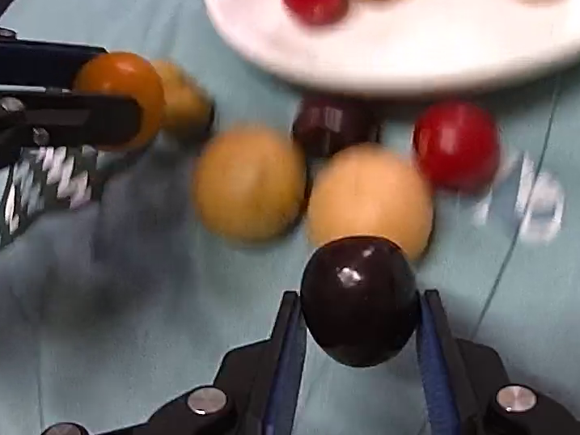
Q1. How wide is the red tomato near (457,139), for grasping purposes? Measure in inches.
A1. 1.2

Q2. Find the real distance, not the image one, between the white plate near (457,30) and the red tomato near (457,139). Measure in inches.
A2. 2.8

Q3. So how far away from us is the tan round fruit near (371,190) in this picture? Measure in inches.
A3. 6.2

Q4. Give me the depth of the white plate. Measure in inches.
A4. 8.3

